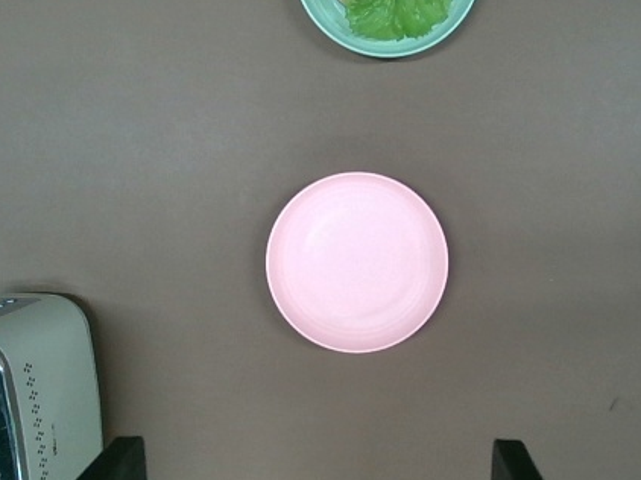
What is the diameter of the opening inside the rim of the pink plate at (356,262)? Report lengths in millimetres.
185

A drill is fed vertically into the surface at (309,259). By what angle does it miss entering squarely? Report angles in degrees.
4

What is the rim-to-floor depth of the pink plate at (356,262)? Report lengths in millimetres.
13

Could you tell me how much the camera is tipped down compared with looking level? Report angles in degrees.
83

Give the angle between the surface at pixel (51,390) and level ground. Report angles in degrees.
89

